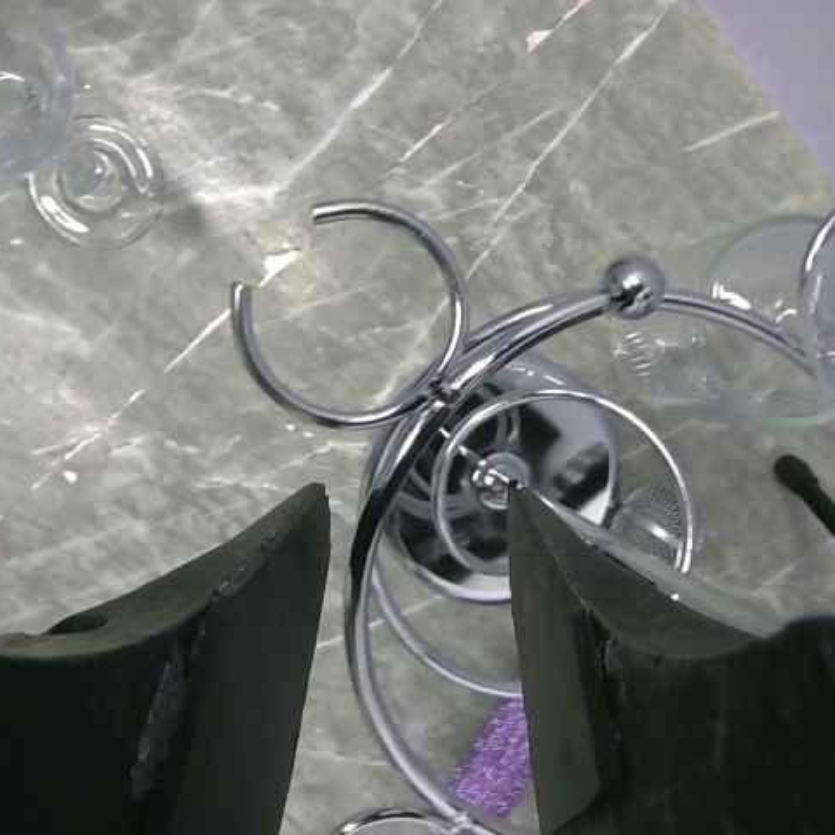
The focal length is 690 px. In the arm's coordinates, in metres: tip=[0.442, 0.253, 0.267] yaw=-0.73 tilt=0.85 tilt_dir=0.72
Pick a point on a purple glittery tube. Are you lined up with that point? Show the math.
Purple glittery tube: at (487, 781)
Where the gripper would land, going straight down: (380, 431)
Gap right in the picture ~ 0.058 m
Gap up in the picture ~ -0.199 m
Picture right, in the arm's axes = (cos(yaw), sin(yaw)) = (cos(-0.73), sin(-0.73)) = (0.745, -0.667)
Picture up, in the arm's axes = (-sin(yaw), cos(yaw)) = (0.667, 0.745)
Move = gap right * picture right + gap up * picture up = 0.058 * (0.745, -0.667) + (-0.199) * (0.667, 0.745) = (-0.090, -0.187) m
Goal = tip + move = (0.442, 0.253) + (-0.090, -0.187) = (0.352, 0.066) m
Distance to move = sqrt((-0.090)**2 + (-0.187)**2) = 0.208 m
Lined up (within 0.02 m)? 0.208 >= 0.02, so no
